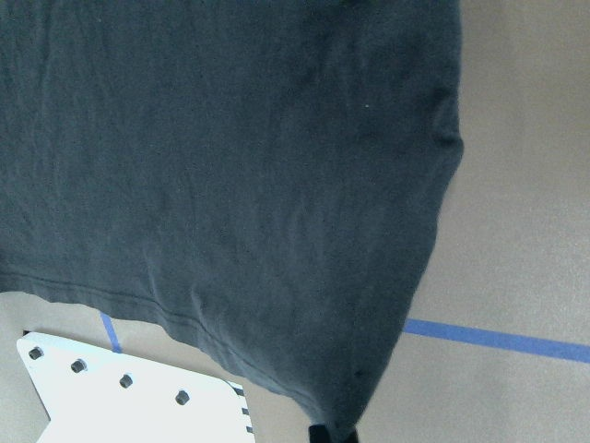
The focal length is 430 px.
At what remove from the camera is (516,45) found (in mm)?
167

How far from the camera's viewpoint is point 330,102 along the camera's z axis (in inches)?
8.12

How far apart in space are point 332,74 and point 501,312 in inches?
5.66

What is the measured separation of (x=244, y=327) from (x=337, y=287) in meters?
0.073

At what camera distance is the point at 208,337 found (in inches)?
11.53

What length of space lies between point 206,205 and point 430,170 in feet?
0.442

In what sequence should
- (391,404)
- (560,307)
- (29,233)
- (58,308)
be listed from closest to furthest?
(560,307) → (391,404) → (29,233) → (58,308)

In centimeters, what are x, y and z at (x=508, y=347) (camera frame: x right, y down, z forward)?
(10.9, 6.5, 21.8)

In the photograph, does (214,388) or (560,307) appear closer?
(560,307)

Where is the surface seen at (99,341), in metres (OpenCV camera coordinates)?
(-0.178, 0.110, 0.384)

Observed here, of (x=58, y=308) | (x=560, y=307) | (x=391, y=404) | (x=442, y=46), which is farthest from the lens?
(x=58, y=308)

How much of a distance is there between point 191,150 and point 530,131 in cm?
17.6

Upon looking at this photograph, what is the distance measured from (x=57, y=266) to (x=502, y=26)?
1.167ft

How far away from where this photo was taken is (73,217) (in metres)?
0.319

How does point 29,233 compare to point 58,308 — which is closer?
point 29,233

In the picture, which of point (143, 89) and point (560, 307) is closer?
point (560, 307)

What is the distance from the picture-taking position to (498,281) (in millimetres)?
208

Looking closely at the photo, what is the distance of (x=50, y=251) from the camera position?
1.149 feet

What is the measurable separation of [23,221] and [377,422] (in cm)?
31.3

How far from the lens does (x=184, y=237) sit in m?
0.280

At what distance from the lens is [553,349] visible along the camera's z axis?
20.9 centimetres

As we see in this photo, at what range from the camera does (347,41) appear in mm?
191

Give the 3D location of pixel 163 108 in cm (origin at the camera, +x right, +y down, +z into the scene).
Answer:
(-7.8, -6.5, 25.0)
